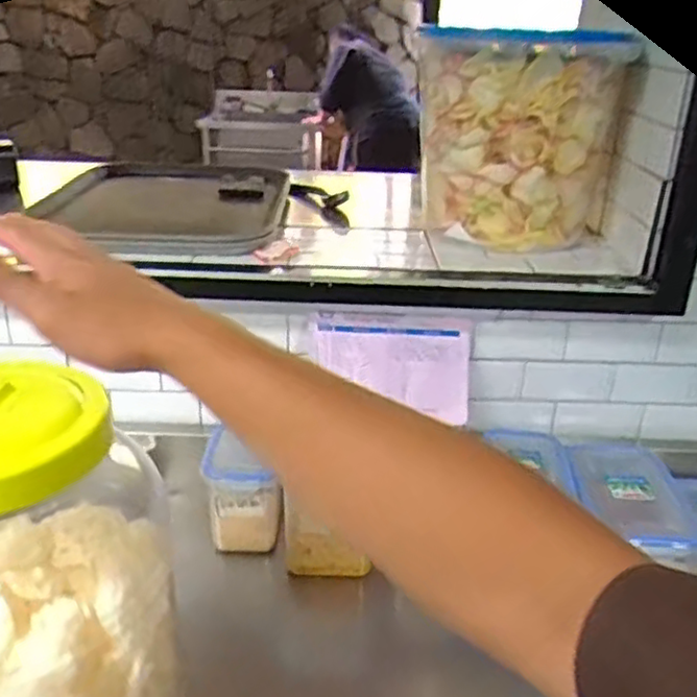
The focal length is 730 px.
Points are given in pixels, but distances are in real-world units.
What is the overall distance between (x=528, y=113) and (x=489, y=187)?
10.5 cm

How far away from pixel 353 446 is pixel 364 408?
0.020m

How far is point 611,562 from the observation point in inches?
12.77

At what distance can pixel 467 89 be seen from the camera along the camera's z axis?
937mm

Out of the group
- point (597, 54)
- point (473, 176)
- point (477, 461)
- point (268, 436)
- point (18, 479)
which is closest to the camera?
point (477, 461)

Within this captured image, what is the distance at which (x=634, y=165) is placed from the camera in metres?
0.986

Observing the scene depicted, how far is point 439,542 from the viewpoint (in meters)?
0.349

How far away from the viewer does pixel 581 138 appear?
962mm

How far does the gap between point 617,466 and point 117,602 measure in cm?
66.1

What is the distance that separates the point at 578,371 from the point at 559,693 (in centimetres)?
72.2

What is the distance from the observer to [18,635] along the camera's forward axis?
0.560m

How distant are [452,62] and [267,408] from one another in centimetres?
72.1

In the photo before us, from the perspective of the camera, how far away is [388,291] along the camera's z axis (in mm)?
961

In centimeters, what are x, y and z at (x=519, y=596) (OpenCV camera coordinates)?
(7.7, 11.2, 33.1)

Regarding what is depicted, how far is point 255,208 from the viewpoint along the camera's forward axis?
3.920ft

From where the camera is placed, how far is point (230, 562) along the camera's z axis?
0.943 metres

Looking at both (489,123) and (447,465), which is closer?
(447,465)

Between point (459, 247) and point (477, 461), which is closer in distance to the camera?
point (477, 461)

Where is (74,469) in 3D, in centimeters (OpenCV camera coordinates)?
(-18.9, 8.3, 50.6)

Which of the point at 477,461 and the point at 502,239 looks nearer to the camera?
the point at 477,461

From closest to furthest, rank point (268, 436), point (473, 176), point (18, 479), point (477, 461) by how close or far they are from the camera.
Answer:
point (477, 461), point (268, 436), point (18, 479), point (473, 176)

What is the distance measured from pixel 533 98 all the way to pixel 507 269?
231mm

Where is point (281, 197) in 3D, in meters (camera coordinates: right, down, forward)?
(-0.110, -0.247, 1.205)
